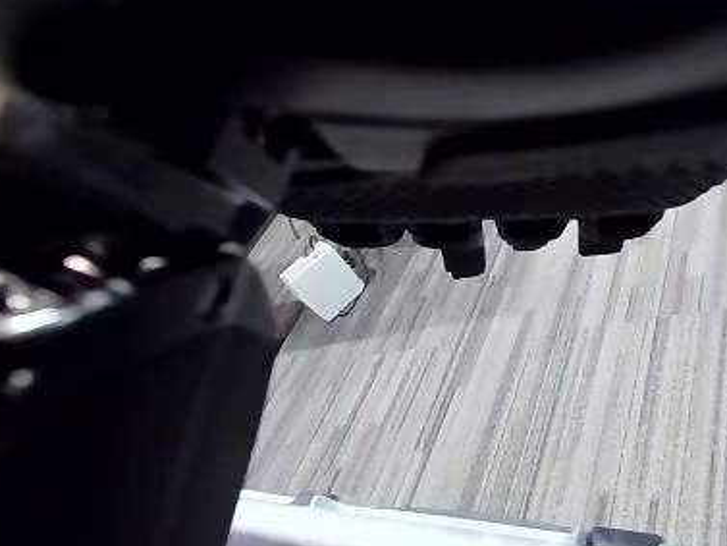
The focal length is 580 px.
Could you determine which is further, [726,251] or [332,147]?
[726,251]

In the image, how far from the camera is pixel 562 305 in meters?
1.056

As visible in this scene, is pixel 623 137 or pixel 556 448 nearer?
pixel 623 137

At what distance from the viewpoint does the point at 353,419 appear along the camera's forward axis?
1.256 meters

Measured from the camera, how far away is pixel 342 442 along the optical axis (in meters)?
1.229

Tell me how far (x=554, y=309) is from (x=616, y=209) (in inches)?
41.35

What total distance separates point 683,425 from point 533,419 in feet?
0.811

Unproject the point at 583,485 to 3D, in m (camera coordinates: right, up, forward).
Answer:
(0.315, -0.307, 0.781)

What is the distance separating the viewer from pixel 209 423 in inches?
2.44

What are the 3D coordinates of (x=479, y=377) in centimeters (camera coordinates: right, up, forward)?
(21.9, -20.1, 108.1)

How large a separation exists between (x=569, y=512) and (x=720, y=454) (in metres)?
0.218

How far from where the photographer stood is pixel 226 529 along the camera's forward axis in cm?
7.0

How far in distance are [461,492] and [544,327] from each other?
344mm

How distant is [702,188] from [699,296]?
0.941 m

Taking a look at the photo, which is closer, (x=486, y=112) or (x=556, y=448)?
(x=486, y=112)

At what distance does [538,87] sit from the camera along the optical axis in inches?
2.01

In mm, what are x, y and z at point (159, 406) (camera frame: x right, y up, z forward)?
(-19, -13, 57)

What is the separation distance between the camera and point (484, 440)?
0.963m

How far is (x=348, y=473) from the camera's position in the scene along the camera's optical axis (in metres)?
1.148

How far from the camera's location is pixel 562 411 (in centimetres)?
89.7

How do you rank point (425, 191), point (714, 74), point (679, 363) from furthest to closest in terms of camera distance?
1. point (679, 363)
2. point (425, 191)
3. point (714, 74)

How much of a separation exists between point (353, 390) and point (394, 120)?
4.272 ft

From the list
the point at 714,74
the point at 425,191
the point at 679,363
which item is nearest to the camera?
the point at 714,74
